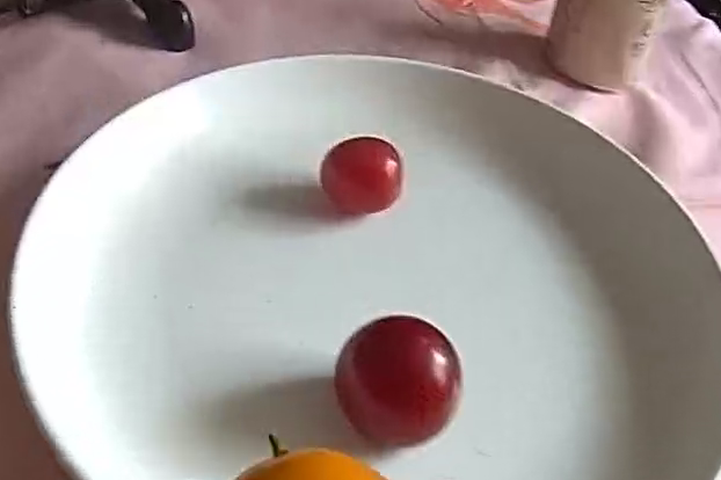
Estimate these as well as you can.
Input: How much jaw opening does the small red fruit at (395, 372) require? No need to be exact. Answer in a sentence.
Output: In reality, the small red fruit at (395, 372) is 4 cm wide.
Input: Which is more close to camera, the small red fruit at (395, 372) or the white plate at (189, 289)? Answer in a sentence.
Output: Of the small red fruit at (395, 372) and the white plate at (189, 289), nearest the camera position is the small red fruit.
